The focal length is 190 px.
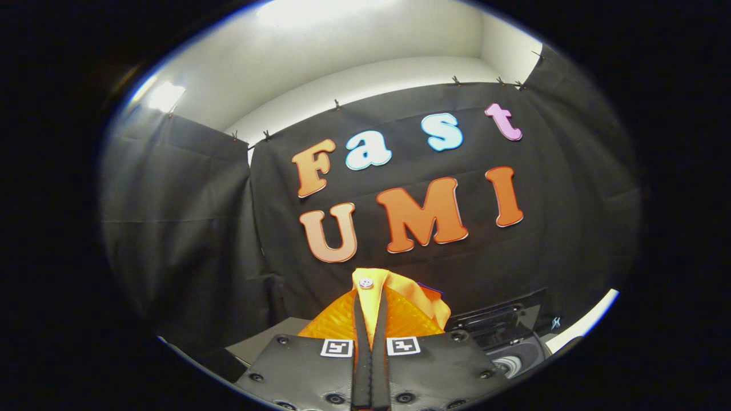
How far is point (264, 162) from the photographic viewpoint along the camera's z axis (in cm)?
109.2

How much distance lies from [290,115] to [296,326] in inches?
70.54

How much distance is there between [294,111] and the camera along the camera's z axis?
137.1 cm

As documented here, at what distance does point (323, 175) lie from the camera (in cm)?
100.2

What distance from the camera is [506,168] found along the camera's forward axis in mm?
737

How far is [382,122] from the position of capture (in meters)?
0.954

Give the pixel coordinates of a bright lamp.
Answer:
(165, 96)

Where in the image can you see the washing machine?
(508, 337)

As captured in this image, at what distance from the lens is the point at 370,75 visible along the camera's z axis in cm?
119.2

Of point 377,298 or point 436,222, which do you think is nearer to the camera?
point 377,298

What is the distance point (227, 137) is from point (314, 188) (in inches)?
32.43

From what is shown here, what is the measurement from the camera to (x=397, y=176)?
889 millimetres

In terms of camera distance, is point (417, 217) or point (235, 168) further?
point (235, 168)

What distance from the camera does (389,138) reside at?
0.928m

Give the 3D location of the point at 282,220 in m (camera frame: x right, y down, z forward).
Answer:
(-0.523, 0.047, 1.038)

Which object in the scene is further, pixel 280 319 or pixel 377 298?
pixel 280 319

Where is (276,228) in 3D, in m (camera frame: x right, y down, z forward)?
(-0.565, 0.106, 1.023)

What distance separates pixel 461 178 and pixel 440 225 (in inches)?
10.74

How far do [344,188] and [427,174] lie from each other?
1.407 feet
